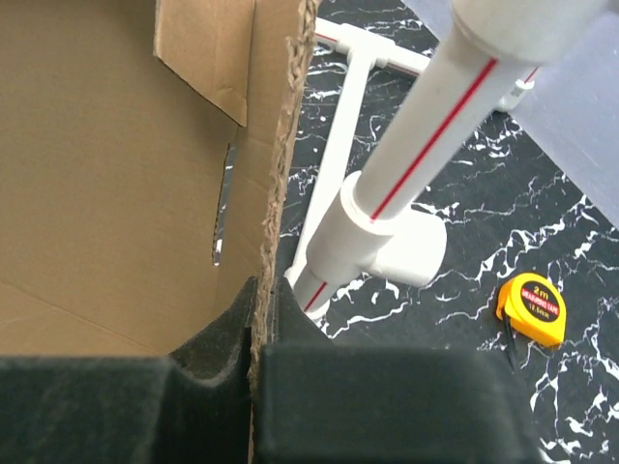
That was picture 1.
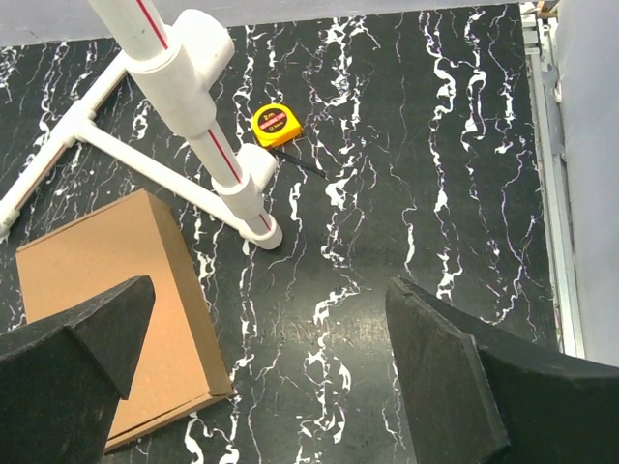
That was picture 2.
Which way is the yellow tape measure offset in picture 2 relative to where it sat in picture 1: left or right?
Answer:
left
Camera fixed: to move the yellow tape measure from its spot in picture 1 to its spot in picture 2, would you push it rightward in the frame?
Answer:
no
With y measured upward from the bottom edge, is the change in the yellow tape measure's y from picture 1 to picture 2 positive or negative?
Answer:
positive
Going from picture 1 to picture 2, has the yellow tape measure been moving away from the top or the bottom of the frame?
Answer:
the bottom
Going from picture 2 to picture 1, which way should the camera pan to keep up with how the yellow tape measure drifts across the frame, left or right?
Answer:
right
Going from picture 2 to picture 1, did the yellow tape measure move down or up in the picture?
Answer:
down
